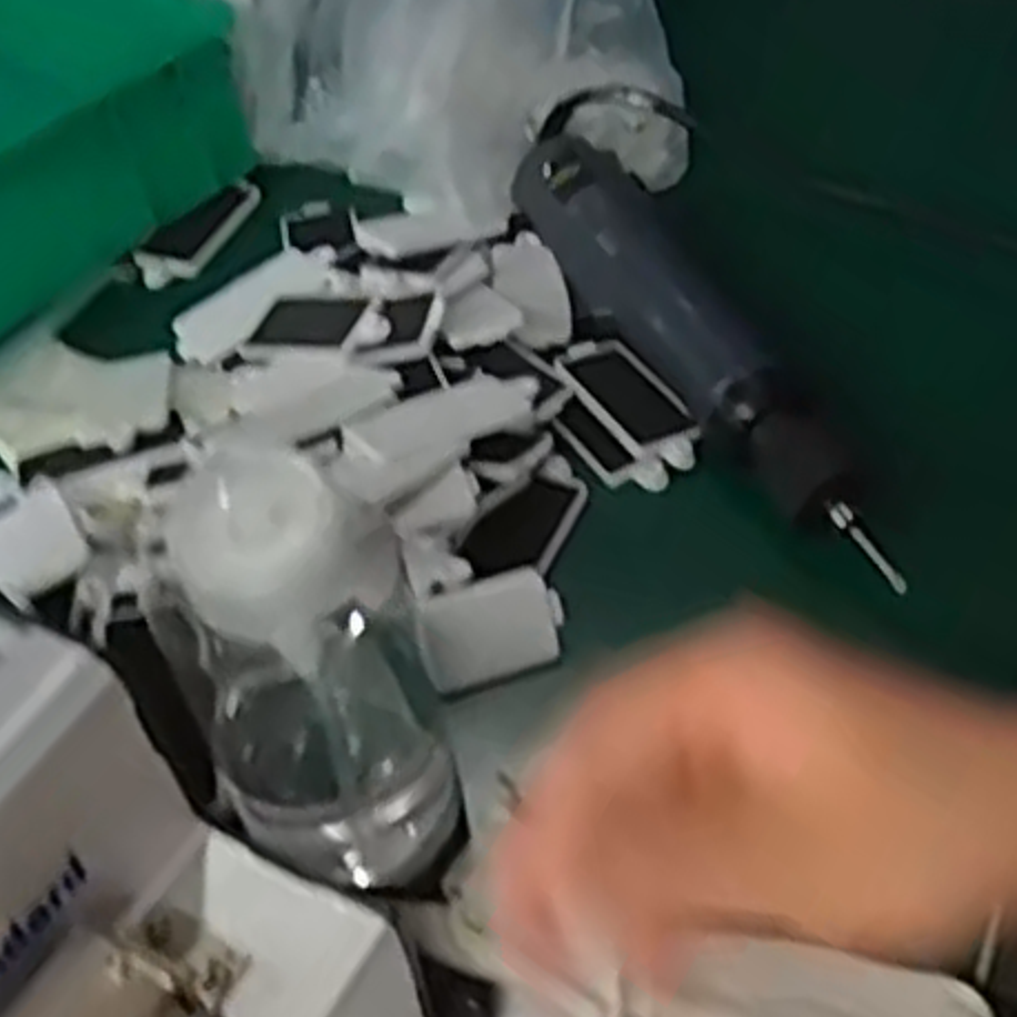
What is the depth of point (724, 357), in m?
0.51
